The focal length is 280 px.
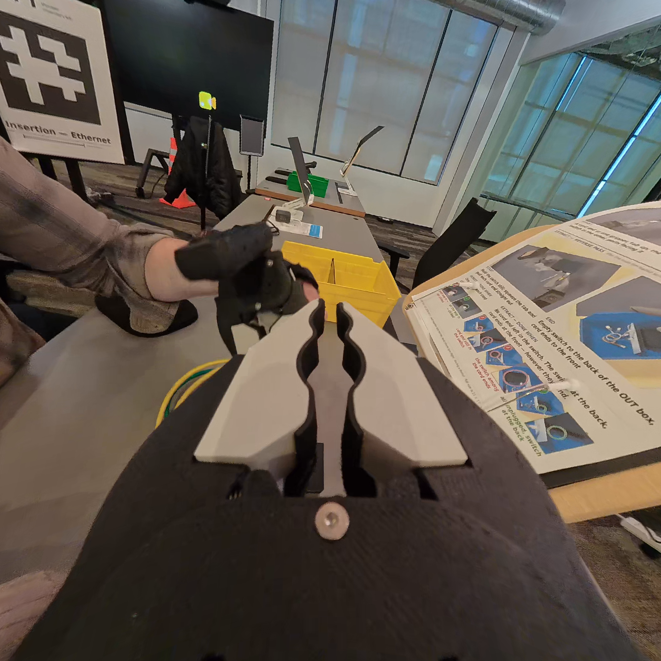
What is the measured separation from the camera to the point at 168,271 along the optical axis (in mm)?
398

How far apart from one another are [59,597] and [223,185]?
2311 millimetres

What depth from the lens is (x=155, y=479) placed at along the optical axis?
0.195 ft

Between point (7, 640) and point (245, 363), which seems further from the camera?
point (7, 640)

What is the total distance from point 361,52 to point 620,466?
5563 millimetres

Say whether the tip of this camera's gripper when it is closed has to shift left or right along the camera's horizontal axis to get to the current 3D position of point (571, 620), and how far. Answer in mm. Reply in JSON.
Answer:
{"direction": "right", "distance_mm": 34}

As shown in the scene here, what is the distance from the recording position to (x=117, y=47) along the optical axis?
2.746 m

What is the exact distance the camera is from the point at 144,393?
39.6 centimetres

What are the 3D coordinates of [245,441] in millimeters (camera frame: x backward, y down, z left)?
(-67, 27, 21)

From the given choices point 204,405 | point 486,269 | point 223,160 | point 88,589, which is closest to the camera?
point 88,589

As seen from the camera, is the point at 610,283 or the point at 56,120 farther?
the point at 56,120

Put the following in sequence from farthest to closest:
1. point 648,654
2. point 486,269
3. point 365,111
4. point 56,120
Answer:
point 365,111
point 648,654
point 56,120
point 486,269

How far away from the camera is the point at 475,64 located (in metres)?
4.070

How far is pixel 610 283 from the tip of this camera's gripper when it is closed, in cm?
29.7

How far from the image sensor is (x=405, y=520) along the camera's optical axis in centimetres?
5.0

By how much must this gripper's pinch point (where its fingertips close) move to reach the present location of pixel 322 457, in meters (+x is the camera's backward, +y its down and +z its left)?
(-0.201, 0.176, 0.011)

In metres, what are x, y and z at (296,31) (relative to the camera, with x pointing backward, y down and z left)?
(-3.812, -4.105, 0.466)

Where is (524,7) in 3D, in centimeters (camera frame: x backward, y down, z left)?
(-323.0, -375.9, -225.9)

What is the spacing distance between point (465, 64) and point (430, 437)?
5934 mm

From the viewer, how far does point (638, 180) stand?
15.896 ft

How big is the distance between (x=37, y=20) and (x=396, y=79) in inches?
198.12

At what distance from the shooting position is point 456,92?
4.250 m

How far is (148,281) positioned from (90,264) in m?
0.085

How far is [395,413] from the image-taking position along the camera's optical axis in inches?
2.95

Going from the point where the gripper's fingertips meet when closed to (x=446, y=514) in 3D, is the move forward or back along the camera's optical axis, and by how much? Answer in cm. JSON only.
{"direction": "back", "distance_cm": 10.2}

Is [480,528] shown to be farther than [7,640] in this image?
No

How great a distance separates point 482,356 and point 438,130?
5582 mm
